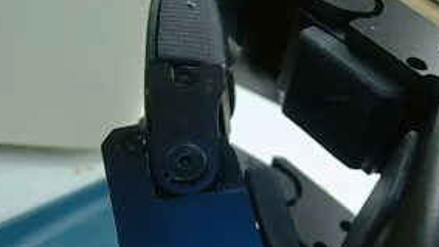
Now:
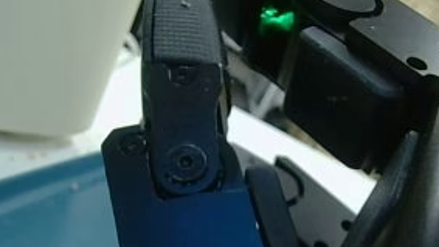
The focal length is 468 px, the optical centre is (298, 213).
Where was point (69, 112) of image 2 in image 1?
[105, 123]
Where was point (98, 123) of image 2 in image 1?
hidden
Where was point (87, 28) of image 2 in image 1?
[126, 38]
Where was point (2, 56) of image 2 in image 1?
[44, 73]
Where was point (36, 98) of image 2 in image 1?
[79, 112]
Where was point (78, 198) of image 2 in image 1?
hidden
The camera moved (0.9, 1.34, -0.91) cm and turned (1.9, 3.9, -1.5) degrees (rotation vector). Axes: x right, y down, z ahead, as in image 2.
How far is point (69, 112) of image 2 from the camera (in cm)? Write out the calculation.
Match in image 1: (105, 123)
Lens distortion: small
Without the rotation = (105, 123) rotated by (-1.9, -3.9, 1.5) degrees = (70, 131)
Parallax in y = 131 - 112 = 19 px
Pixels from centre = 131 - 213 = -82 px
Depth = (focal length * move down - pixels from centre * move ahead) / parallax = (468 * 1.34 - (-82) * (-0.91)) / 19 = (627.12 - 74.62) / 19 = 552.5 / 19 = 29.1 cm
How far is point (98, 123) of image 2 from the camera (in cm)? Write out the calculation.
Match in image 1: hidden, so can't triangulate
Estimated depth ≈ 34.6 cm
